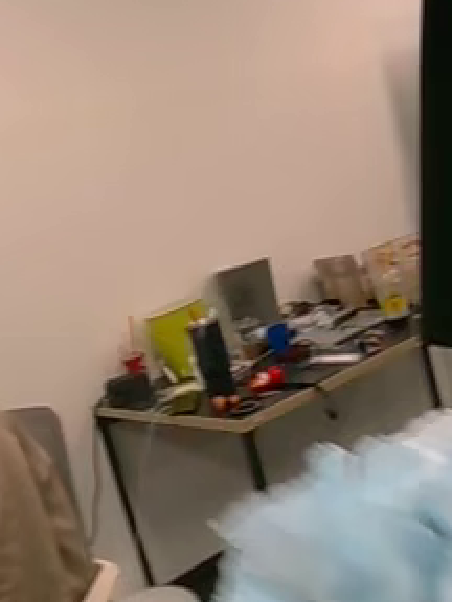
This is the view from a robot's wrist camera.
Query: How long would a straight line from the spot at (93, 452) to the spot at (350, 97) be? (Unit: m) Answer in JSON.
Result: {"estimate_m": 1.62}
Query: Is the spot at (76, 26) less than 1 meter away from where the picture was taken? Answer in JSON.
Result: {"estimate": false}
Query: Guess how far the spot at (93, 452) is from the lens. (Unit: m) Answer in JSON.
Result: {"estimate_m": 2.44}
